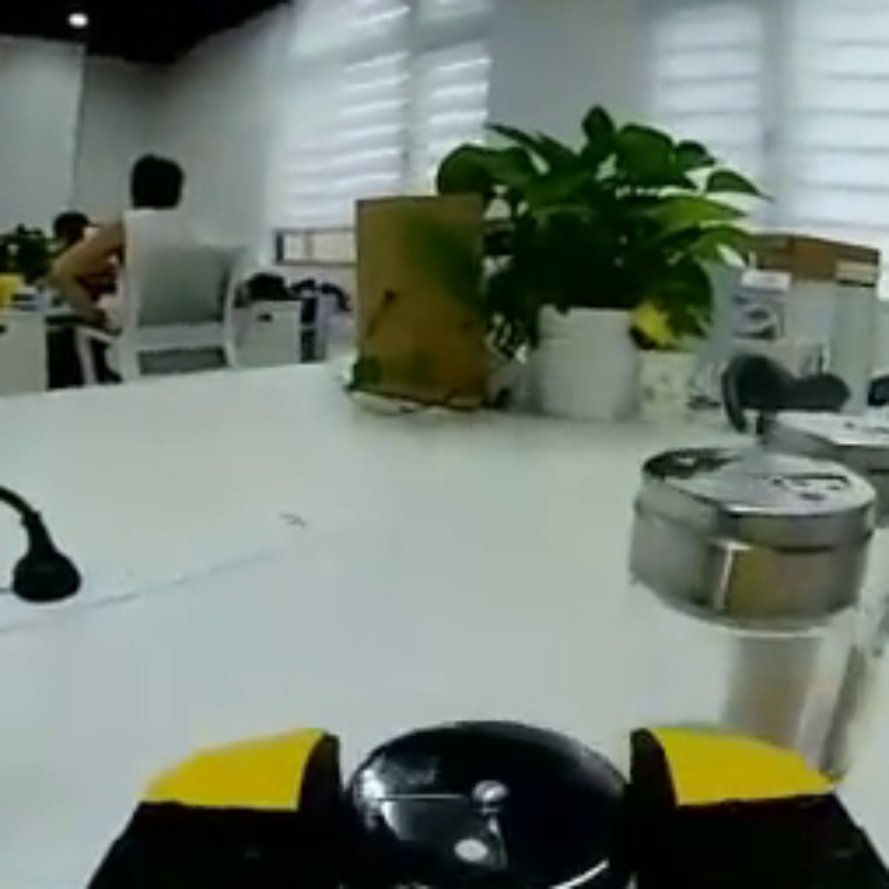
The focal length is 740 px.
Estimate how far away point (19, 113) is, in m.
3.83
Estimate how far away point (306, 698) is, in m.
0.26
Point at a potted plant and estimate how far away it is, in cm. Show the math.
Pixel: (614, 225)
Opposite edges: (476, 145), (692, 334)
Span in pixels = √((692 - 476)² + (334 - 145)²) = 287 px
Real span ≈ 33.2 cm
Depth = focal length · real span / span in pixels = 740 · 33.2 / 287 = 85.6 cm
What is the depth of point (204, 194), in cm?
446.6
